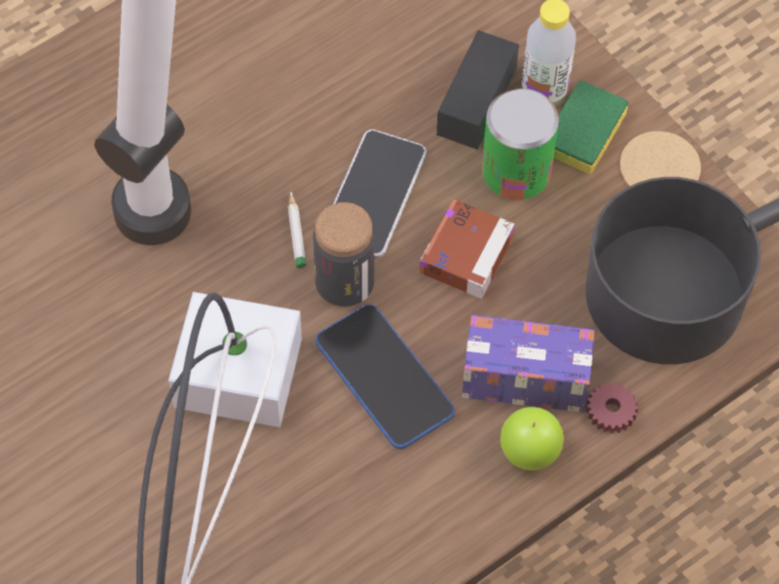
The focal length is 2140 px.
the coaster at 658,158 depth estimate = 7.5 feet
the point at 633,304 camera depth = 7.3 feet
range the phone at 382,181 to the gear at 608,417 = 1.2 feet
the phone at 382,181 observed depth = 7.5 feet
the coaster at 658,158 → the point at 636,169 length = 0.1 feet
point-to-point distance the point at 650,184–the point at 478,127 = 0.7 feet
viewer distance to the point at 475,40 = 7.6 feet
